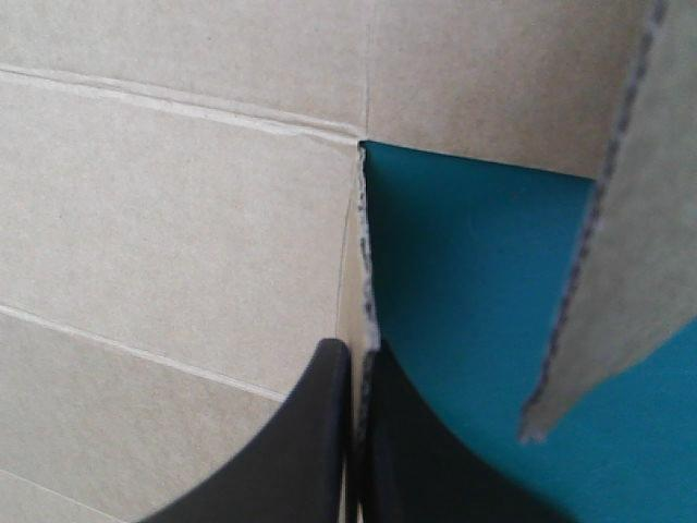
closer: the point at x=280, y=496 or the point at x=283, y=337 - The point at x=280, y=496
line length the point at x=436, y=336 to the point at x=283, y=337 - 2 inches
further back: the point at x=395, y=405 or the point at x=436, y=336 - The point at x=436, y=336
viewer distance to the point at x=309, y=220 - 7 inches
